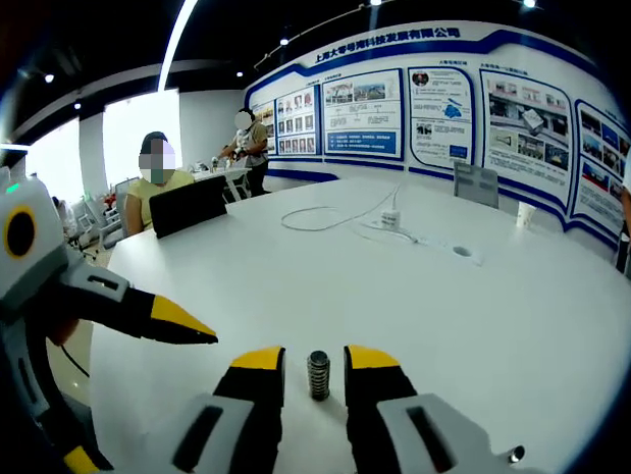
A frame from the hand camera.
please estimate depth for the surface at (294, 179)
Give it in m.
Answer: Around 3.561 metres
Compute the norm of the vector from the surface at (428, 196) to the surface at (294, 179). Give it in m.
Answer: Around 3.018 metres
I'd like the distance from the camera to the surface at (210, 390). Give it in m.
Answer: Around 0.135 metres
